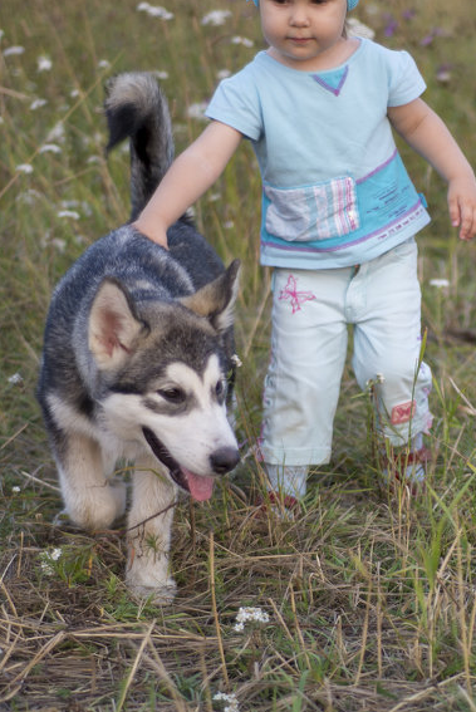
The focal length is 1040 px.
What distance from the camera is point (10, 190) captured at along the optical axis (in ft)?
17.1

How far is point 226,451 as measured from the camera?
2816 millimetres

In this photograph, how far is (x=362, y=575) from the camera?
10.2 feet

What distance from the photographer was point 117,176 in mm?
5112

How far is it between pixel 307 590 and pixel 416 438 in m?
0.94

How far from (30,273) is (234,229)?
97 centimetres

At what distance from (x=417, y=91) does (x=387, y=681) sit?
6.34 feet

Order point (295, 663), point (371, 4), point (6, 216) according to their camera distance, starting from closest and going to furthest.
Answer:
point (295, 663)
point (6, 216)
point (371, 4)

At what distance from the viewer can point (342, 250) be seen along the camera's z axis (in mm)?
3516

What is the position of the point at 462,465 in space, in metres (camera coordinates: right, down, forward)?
(0.76, 0.37, 3.53)

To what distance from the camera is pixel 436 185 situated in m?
5.90

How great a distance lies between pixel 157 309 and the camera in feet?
10.2

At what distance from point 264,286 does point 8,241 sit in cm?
125

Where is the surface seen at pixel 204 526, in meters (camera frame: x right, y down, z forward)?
(-0.11, 0.58, 3.50)

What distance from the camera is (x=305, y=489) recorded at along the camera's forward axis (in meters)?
3.75

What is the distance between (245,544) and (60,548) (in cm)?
60

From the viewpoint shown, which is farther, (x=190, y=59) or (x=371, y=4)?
(x=371, y=4)

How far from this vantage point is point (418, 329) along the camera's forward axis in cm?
370

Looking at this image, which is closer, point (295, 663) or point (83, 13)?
point (295, 663)

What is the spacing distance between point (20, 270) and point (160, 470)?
1958 mm

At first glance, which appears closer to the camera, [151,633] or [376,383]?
[151,633]

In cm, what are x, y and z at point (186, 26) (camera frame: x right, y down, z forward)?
(-33, -209, 671)

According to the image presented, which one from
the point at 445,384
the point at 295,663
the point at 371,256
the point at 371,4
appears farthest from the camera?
the point at 371,4
